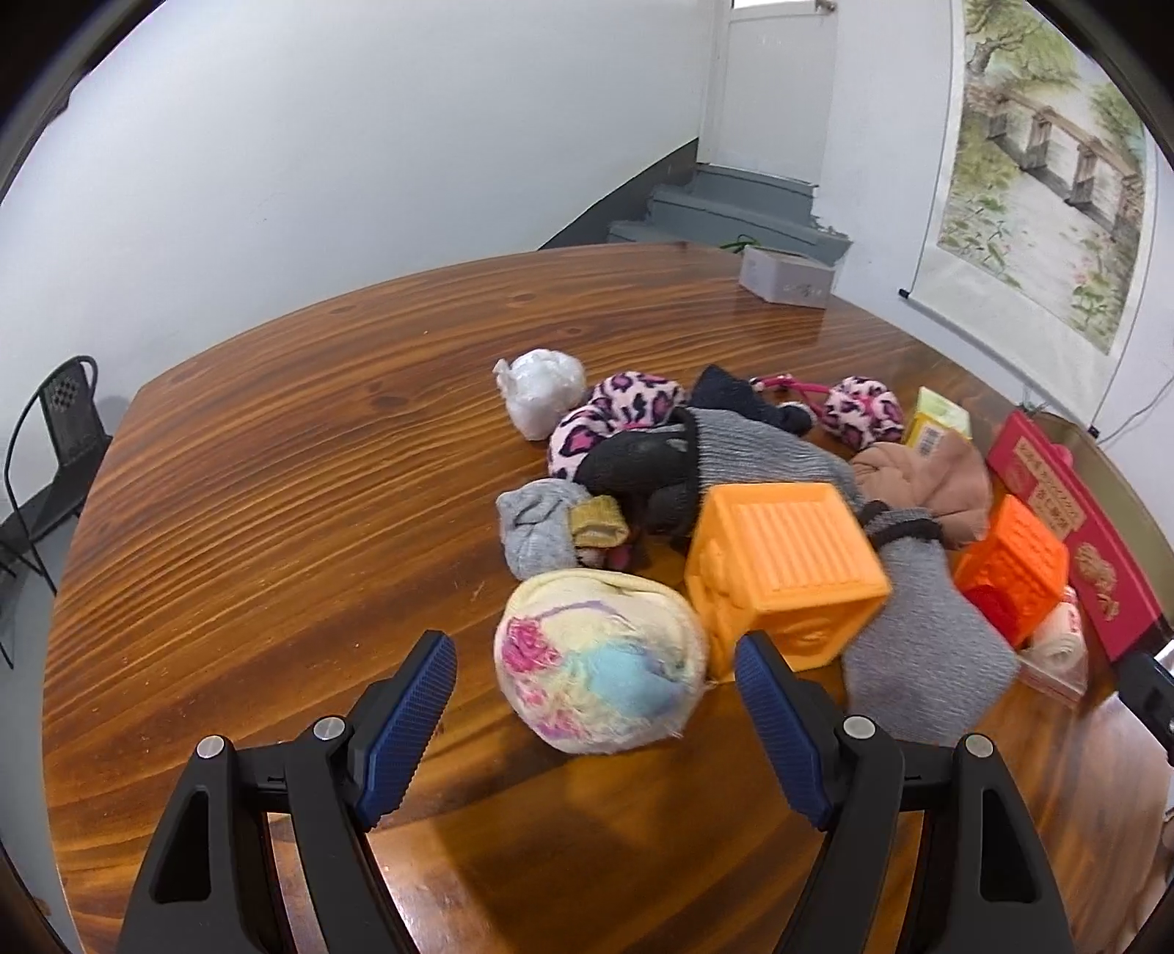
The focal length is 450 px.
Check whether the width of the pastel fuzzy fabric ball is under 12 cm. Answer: yes
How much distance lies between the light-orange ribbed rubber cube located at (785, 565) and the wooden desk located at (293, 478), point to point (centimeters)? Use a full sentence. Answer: The distance separating the light-orange ribbed rubber cube and the wooden desk is roughly 26.1 cm.
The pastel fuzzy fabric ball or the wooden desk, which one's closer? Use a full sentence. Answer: In the depth comparison of the wooden desk and the pastel fuzzy fabric ball, the closer one is the pastel fuzzy fabric ball.
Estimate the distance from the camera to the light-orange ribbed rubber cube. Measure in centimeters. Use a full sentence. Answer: Judging by eye, the light-orange ribbed rubber cube is 13.1 cm from the camera.
